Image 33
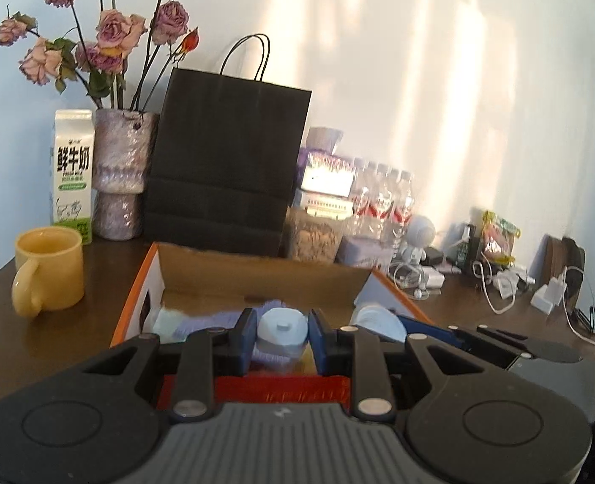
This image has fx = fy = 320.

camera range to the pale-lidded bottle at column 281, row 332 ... 12.7 cm.
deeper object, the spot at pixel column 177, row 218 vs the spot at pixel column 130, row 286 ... The spot at pixel column 177, row 218.
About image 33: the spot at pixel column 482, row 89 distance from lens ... 70.9 cm.
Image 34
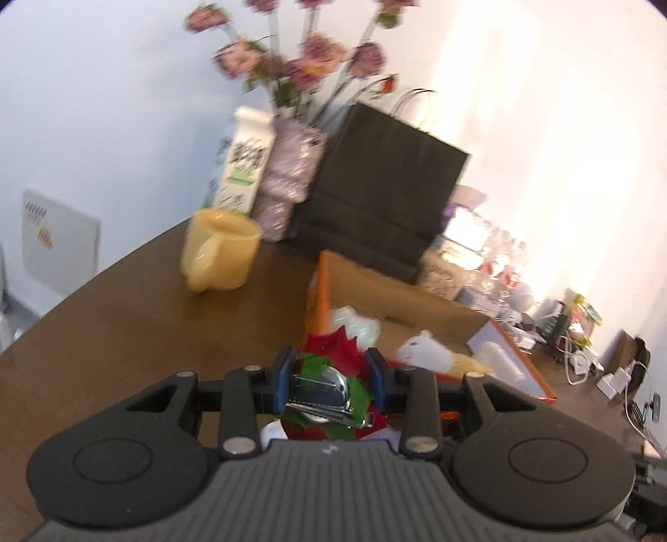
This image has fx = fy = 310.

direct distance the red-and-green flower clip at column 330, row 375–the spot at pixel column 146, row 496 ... 9.2 cm.
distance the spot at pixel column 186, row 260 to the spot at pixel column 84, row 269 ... 70.5 cm.
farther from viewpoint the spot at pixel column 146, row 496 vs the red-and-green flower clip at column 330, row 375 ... The red-and-green flower clip at column 330, row 375.
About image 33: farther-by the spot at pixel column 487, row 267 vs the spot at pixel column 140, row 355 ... 73.1 cm.
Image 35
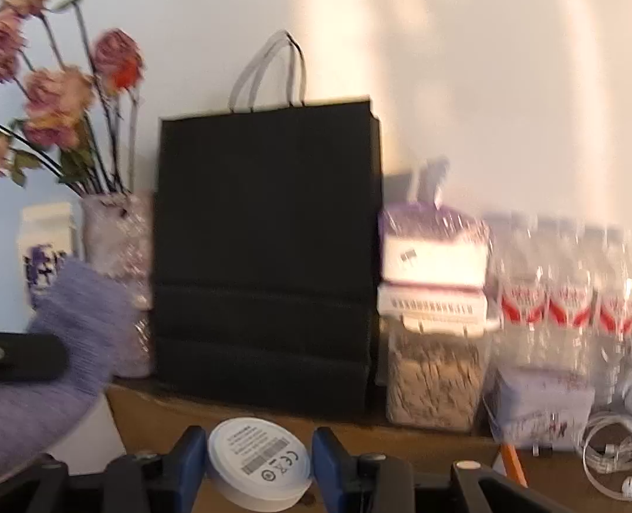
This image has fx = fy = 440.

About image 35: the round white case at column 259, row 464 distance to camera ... 11.3 cm.
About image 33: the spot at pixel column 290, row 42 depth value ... 57.3 cm.
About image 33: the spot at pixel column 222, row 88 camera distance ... 49.1 cm.
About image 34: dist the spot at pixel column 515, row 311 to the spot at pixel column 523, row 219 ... 25.6 cm.
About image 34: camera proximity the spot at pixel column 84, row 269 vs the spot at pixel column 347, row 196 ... The spot at pixel column 347, row 196.
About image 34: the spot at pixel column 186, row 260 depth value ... 37.2 cm.
